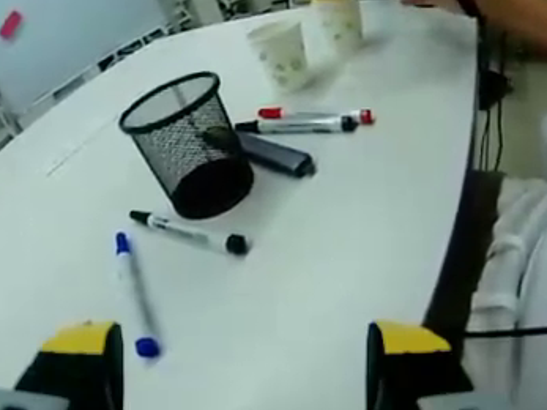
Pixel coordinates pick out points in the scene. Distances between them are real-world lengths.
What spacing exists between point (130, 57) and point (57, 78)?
36.6cm

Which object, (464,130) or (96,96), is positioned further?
(96,96)

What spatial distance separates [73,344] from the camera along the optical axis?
83 millimetres

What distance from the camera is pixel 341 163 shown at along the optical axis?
280 millimetres

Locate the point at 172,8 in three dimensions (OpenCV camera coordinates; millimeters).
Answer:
(-1214, -2392, 3418)

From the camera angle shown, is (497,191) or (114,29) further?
(114,29)

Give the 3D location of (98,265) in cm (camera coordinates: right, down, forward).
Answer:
(-16.0, 6.0, 27.4)

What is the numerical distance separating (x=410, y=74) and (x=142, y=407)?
1.362 feet

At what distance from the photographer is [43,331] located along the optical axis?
22.8cm

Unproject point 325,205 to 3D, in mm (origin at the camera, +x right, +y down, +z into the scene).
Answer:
(40, 1, 251)

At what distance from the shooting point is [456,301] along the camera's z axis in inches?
9.01

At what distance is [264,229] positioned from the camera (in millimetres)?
252

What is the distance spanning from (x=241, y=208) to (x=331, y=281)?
106 mm

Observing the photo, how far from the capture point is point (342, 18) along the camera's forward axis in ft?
1.33

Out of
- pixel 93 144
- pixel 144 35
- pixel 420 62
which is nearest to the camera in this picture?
pixel 420 62

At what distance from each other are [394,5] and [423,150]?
0.51 meters

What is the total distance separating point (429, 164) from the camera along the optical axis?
244 millimetres

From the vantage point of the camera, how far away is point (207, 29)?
37.07 inches

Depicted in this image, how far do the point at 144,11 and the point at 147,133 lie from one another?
4.788 feet

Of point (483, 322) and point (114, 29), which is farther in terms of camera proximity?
point (114, 29)

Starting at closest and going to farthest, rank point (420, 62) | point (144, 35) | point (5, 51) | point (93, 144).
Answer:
point (420, 62)
point (93, 144)
point (5, 51)
point (144, 35)

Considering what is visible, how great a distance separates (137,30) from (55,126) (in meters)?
0.85

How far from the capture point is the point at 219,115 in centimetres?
24.3
